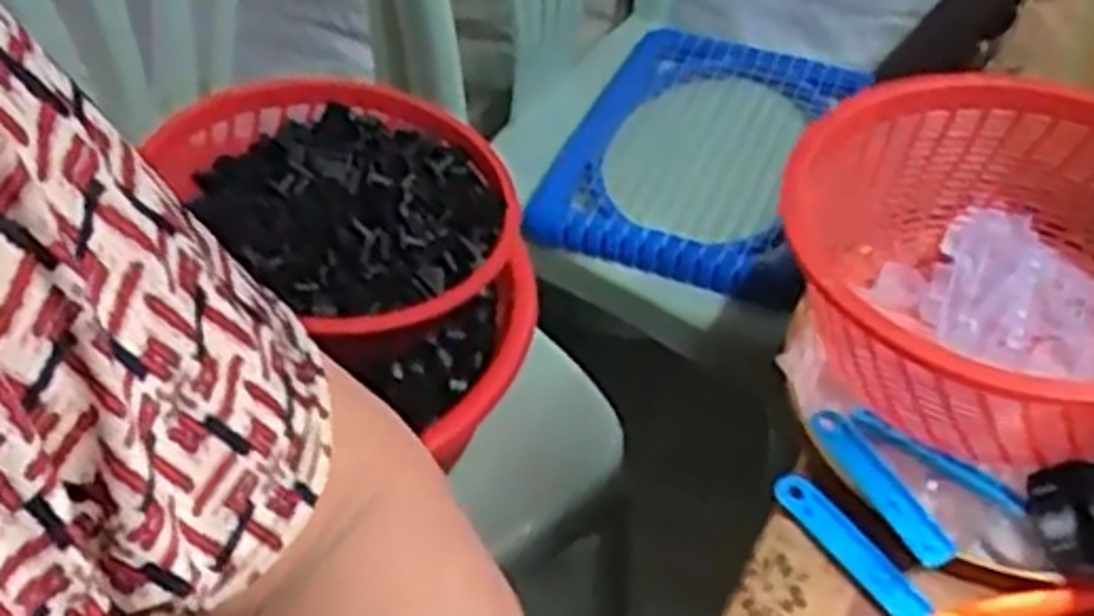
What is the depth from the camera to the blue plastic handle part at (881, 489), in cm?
43.9
